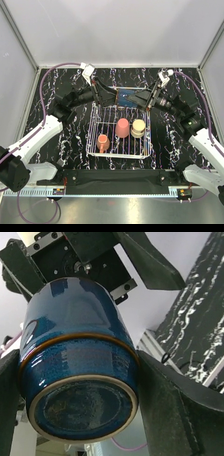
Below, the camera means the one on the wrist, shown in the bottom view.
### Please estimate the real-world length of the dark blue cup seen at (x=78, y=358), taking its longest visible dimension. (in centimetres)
Approx. 9.1 centimetres.

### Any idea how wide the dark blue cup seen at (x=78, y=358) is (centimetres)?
Approx. 5.8 centimetres.

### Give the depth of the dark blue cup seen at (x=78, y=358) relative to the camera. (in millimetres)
Approx. 101 millimetres.

